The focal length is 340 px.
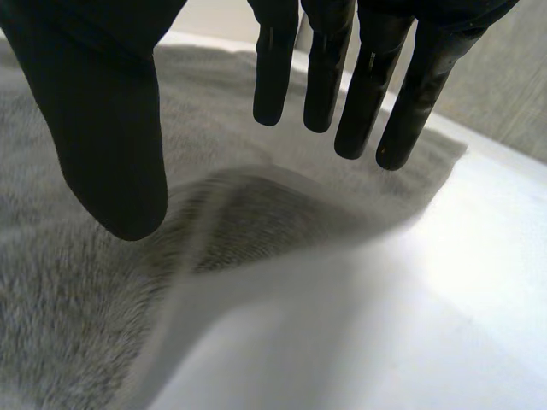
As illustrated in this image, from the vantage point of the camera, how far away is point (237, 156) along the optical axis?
25.5 cm

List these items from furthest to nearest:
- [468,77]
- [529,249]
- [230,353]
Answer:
[468,77] > [529,249] > [230,353]

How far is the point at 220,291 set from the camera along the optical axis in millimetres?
154

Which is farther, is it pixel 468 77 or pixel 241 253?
pixel 468 77

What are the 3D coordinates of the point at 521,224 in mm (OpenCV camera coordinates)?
(227, 20, 301)

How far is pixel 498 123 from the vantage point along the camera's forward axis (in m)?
0.61

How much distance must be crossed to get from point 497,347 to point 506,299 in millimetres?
46

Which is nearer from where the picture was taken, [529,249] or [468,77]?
[529,249]

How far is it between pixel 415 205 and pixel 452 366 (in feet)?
0.46

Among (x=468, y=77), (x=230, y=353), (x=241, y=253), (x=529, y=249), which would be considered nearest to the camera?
(x=230, y=353)

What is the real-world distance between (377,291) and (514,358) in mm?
73

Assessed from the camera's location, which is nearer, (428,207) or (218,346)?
(218,346)

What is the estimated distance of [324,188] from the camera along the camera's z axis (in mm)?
250

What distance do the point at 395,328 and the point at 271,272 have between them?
6.6cm

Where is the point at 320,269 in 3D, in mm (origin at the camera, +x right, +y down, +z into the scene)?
(27, 36, 182)

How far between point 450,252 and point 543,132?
50.1cm

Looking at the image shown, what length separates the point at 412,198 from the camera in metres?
0.28

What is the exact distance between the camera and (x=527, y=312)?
199 mm

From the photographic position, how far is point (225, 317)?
0.14 metres

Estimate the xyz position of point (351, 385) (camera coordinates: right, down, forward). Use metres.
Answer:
(0.033, 0.074, 0.135)

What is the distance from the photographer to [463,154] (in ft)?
1.43

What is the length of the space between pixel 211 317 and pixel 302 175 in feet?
0.47

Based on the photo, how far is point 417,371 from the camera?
0.482ft
